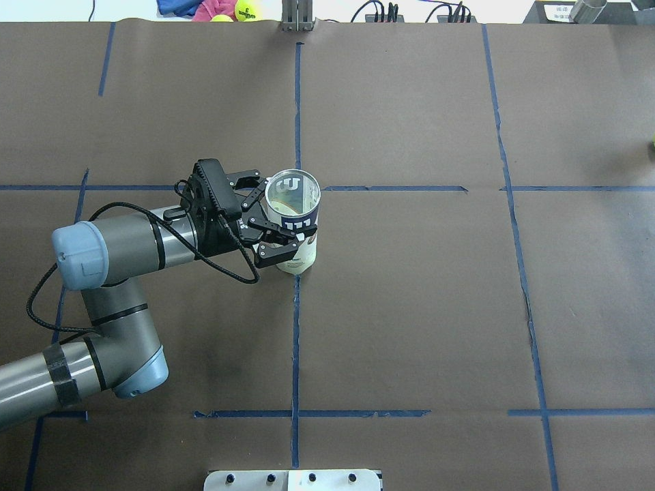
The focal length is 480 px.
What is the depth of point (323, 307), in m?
0.820
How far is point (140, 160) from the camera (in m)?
0.913
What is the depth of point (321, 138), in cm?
93.6
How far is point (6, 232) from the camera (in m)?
0.858
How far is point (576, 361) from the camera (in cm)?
79.1
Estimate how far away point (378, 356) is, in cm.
79.0
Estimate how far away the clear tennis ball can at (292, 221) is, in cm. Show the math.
Edge pixels: (267, 221), (316, 221)
Actual size ≈ 6.9 cm
Size in pixels = 316 − 267 = 49 px
Distance from the camera = focal length × actual size / size in pixels = 480 × 6.9 / 49 = 67.6 cm
